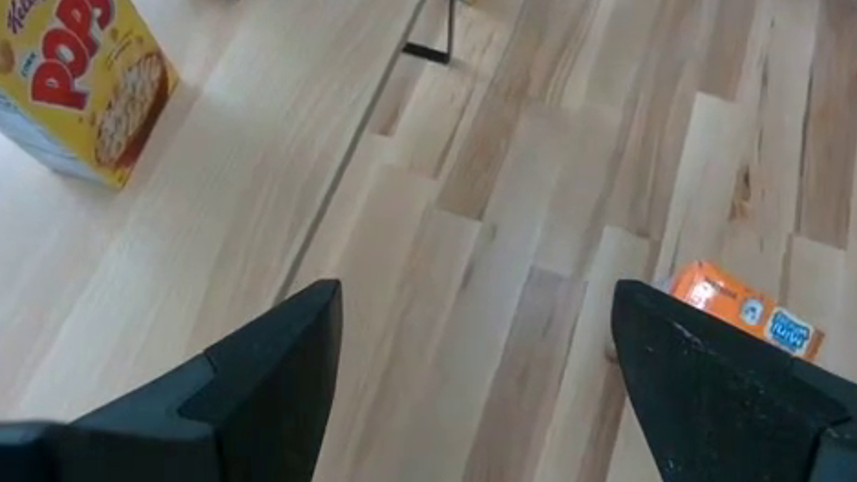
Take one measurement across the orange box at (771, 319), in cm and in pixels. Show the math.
Physical size ≈ 7.6 cm
Edge pixels: (681, 274), (821, 344)
Size in the image = √((821 - 681)² + (344 - 274)²) = 157 px
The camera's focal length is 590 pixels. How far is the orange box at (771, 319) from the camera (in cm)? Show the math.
Distance from the camera = focal length · physical size / size in the image = 590 · 7.6 / 157 = 28.6 cm
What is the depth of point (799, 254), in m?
0.442
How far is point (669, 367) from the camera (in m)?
0.086
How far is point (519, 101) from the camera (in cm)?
49.4
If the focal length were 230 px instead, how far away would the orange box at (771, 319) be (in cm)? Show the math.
Distance from the camera = focal length · physical size / size in the image = 230 · 7.6 / 157 = 11.1 cm
